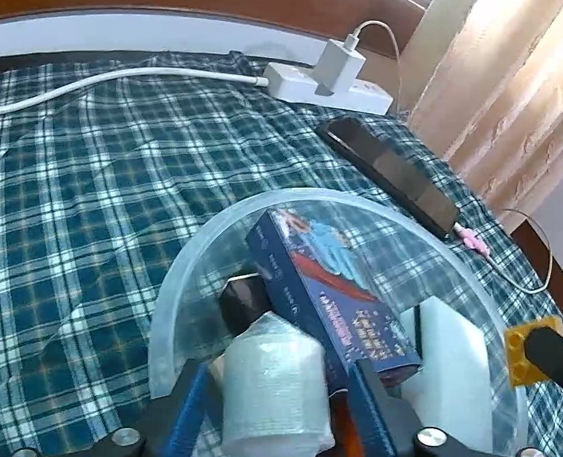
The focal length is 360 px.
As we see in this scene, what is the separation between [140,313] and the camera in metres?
0.16

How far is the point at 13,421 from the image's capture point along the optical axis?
0.10 meters

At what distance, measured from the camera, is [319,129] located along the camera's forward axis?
1.125 ft

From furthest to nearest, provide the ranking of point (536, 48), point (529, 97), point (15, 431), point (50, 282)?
point (529, 97)
point (536, 48)
point (50, 282)
point (15, 431)

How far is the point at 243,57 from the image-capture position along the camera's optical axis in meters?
0.40

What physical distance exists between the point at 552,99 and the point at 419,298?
86.0cm

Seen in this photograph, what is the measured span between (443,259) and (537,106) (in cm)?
78.5

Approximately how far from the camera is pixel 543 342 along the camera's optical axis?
125 millimetres

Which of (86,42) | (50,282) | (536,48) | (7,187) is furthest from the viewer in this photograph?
(536,48)

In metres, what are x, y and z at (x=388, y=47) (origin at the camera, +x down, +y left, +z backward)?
(-0.306, -0.175, -0.524)

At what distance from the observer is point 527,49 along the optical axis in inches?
17.41

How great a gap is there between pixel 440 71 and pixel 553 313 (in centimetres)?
34.7

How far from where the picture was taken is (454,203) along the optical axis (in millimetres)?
372

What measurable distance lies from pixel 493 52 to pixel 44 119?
2.041 ft

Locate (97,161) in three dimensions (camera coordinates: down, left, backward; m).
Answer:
(-0.049, 0.125, -0.220)

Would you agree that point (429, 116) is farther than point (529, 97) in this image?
No

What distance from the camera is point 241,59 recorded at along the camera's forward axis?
39.7cm

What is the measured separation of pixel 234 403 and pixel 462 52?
52.0 centimetres

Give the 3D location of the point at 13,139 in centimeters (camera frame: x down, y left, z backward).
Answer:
(-7.3, 19.5, -20.4)

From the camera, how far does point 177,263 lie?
0.15 m

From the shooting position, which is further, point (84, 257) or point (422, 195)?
point (422, 195)

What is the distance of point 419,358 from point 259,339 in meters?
0.09

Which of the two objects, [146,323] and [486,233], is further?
[486,233]
